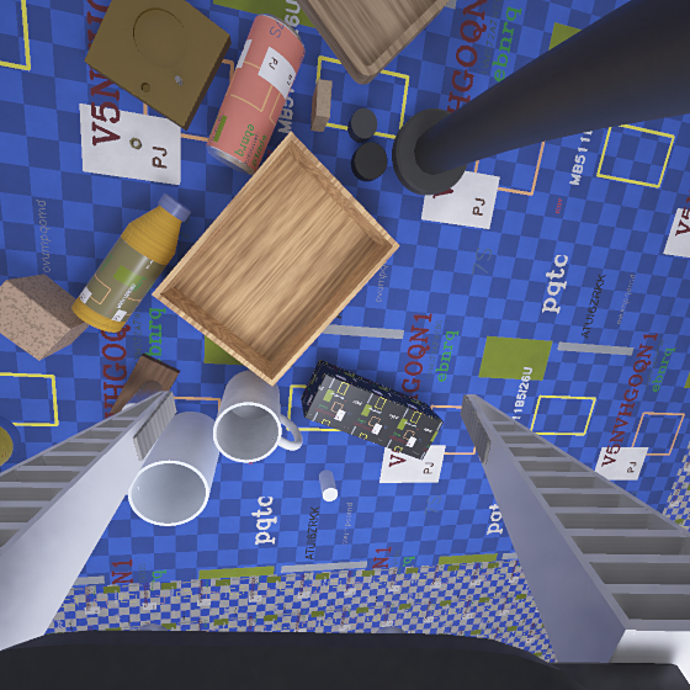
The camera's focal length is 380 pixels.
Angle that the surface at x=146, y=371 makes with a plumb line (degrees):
90
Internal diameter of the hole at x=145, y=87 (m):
0.009
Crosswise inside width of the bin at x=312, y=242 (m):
0.144
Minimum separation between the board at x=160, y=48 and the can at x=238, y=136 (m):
0.019
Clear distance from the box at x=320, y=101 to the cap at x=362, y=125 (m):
0.028
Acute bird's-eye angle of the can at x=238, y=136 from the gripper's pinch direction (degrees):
64
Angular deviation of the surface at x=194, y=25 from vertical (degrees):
90
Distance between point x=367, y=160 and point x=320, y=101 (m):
0.079
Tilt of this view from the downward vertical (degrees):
19
